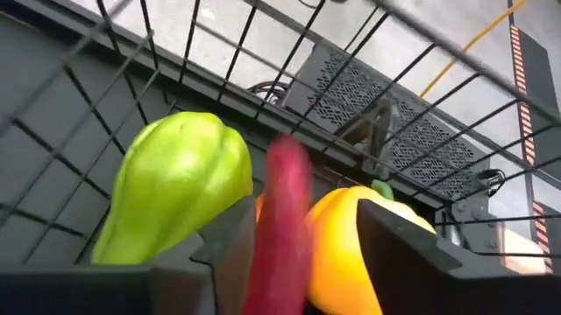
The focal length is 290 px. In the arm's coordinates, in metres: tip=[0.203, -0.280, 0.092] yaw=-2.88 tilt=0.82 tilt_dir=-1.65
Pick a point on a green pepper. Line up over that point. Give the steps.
Green pepper: pixel (184, 176)
Going straight down, the gripper lands at: (298, 212)
Offset right in the image ≈ -0.048 m
Offset up in the image ≈ 0.019 m
Image right, in the arm's axes = (cos(yaw), sin(yaw)) = (cos(-2.88), sin(-2.88)) = (-0.966, -0.259)
Image up, in the arm's axes = (-sin(yaw), cos(yaw)) = (0.259, -0.966)
Move = offset right * image right + offset up * image up = -0.048 * (-0.966, -0.259) + 0.019 * (0.259, -0.966) = (0.051, -0.006) m
New position = tip + move = (0.203, -0.280) + (0.051, -0.006) = (0.254, -0.286) m
Length of the move = sqrt(0.051^2 + (-0.006)^2) = 0.051 m
Lined up before the move (within 0.02 m)? 0.051 >= 0.02, so no
